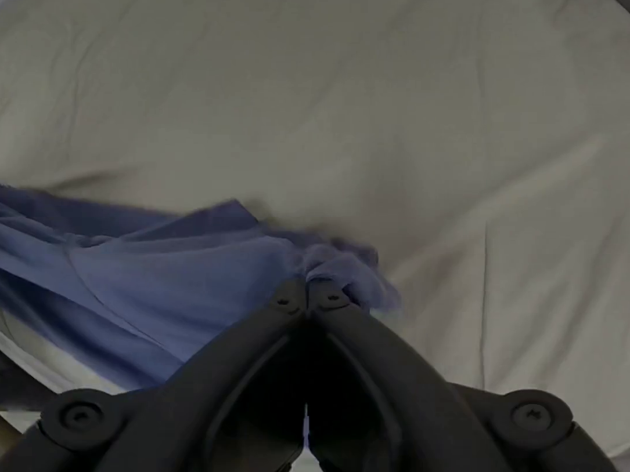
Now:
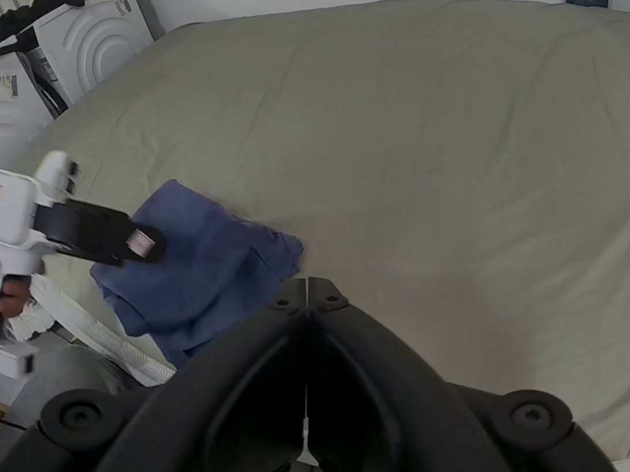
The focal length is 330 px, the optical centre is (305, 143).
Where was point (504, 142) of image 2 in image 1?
[327, 97]
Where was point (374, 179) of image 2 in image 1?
[164, 137]
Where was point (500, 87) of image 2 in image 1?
[349, 29]
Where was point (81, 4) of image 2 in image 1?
out of view
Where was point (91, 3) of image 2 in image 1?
out of view
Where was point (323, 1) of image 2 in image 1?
out of view
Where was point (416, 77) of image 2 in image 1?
[255, 13]
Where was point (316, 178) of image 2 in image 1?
[113, 134]
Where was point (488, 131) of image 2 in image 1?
[312, 82]
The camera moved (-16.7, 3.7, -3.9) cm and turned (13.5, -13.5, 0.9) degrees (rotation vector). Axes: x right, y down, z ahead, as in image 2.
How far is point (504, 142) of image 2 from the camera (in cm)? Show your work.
In image 1: (327, 97)
Lens distortion: too large to triangulate
Depth by eye ~ 41.7 cm
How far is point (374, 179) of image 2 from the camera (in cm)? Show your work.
In image 1: (164, 137)
Lens distortion: too large to triangulate
Depth by eye ~ 42.8 cm
